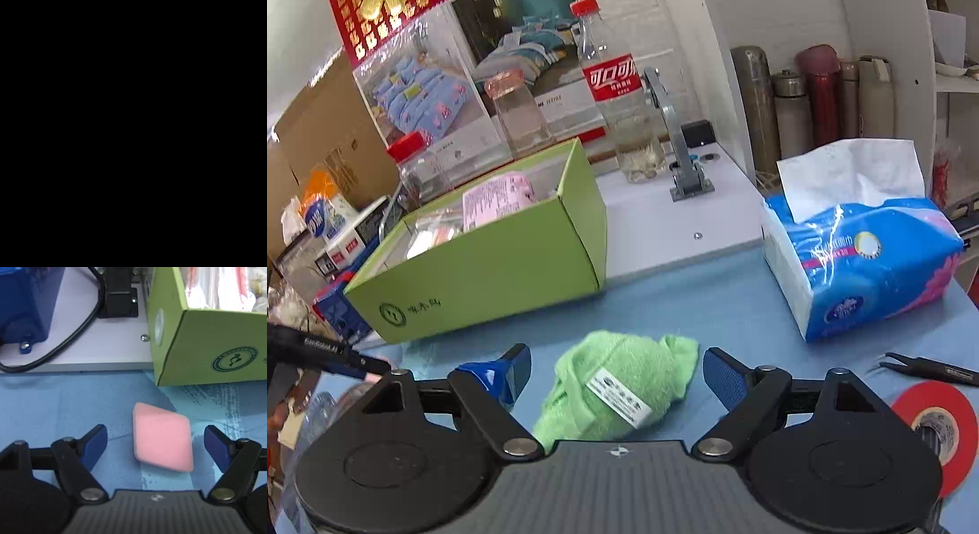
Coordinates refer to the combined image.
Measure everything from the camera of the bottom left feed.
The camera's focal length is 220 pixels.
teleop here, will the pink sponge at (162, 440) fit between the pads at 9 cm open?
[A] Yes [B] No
[A]
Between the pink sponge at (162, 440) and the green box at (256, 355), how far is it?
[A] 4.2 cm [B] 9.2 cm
[B]
